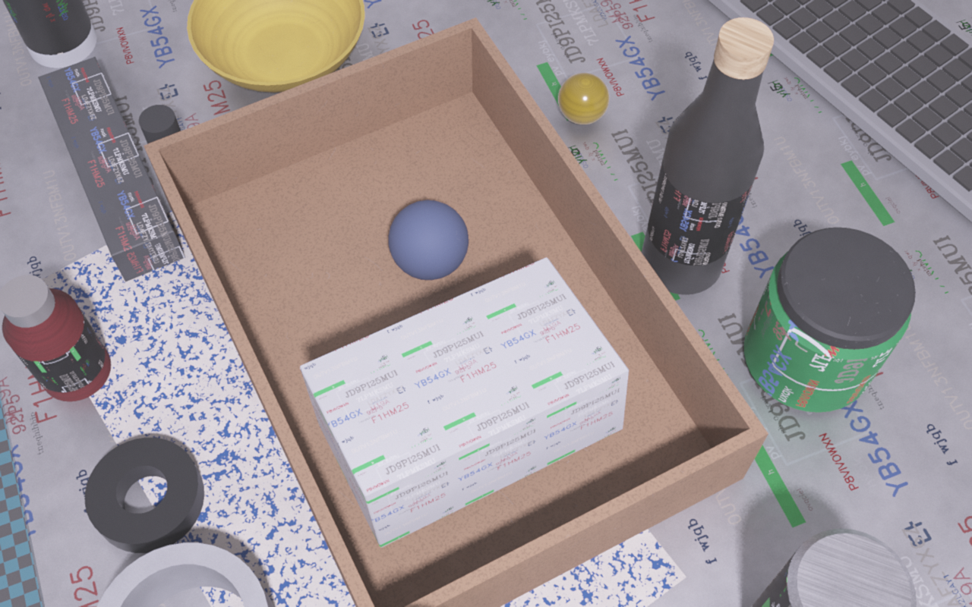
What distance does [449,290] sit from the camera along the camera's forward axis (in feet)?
2.61

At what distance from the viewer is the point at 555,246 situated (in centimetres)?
81.5

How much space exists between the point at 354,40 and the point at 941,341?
19.27 inches

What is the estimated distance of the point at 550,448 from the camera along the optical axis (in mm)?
653

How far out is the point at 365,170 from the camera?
0.85 metres

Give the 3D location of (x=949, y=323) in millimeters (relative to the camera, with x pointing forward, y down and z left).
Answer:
(788, 14, -329)

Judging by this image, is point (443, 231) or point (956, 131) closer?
point (443, 231)

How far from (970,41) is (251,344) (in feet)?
2.04

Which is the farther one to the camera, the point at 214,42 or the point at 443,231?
the point at 214,42

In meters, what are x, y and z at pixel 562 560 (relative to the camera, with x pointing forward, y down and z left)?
(0.668, 0.155, -0.046)

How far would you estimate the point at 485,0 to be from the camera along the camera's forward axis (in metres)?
0.94

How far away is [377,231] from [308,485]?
23.8 centimetres

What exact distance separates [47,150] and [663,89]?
487mm

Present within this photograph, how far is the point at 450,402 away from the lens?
62.2 cm

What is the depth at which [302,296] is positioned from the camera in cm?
79.4

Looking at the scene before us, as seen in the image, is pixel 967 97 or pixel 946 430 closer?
pixel 946 430

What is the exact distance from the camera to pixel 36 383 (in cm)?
76.3
